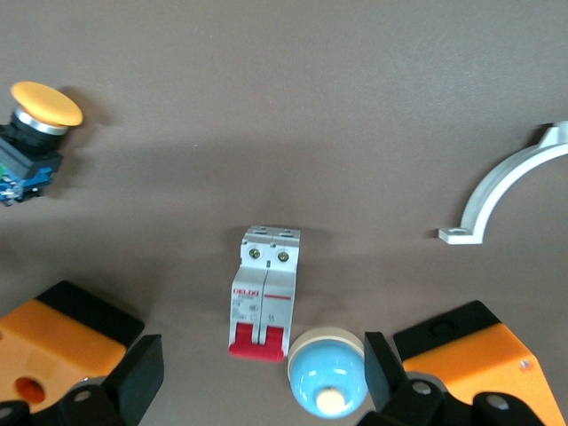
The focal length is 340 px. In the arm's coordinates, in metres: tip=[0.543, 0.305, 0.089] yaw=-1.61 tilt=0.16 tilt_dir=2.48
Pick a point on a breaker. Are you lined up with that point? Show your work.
Breaker: pixel (263, 292)
Going straight down, the gripper lands at: (271, 306)
Error right in the image ≈ -0.004 m
Error up in the image ≈ 0.008 m
Image right, in the arm's axes = (cos(yaw), sin(yaw)) = (cos(-1.61), sin(-1.61)) = (-0.039, -0.999)
Image up, in the arm's axes = (-sin(yaw), cos(yaw)) = (0.999, -0.039)
Move = error right × image right + error up × image up = -0.004 × (-0.039, -0.999) + 0.008 × (0.999, -0.039) = (0.008, 0.004) m
New position = tip + move = (0.543, 0.305) + (0.008, 0.004) = (0.551, 0.309) m
Length of the move = √(0.008² + 0.004²) = 0.009 m
Lined up (within 0.02 m)? 0.009 < 0.02, so yes
